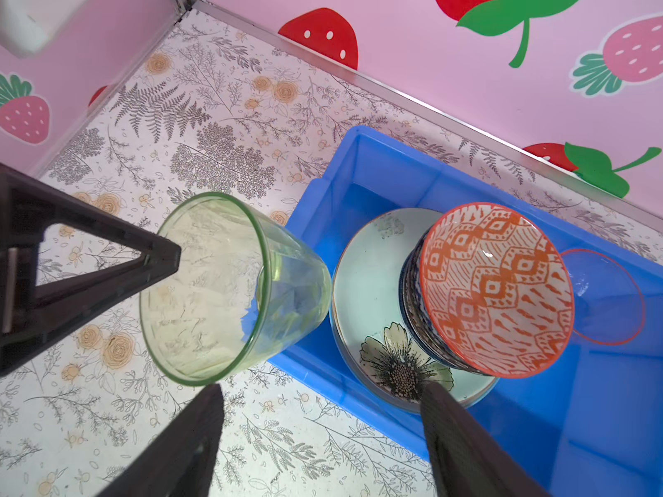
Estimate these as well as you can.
distance left right from fingers to the blue plastic bin at (627, 430) (cm)? Use signs: + is right.
Answer:
27.8
Compute the lateral displacement of the red-rimmed tumbler at (609, 301) from the center of the fingertips. Give it in cm. Use signs: + is right.
Answer:
33.6
how far forward along the gripper's pointing direction is the red-rimmed tumbler at (609, 301) relative to the finger tips
Give it in cm.
Answer:
19.5
Let me know the depth of the blue plastic bin at (627, 430). Give it in cm.
Answer:
25.3
Give the up/down error between the gripper's forward axis and the blue plastic bin at (627, 430), measured in the wrist camera view. Give it in cm. Positive means down.
Answer:
16.9
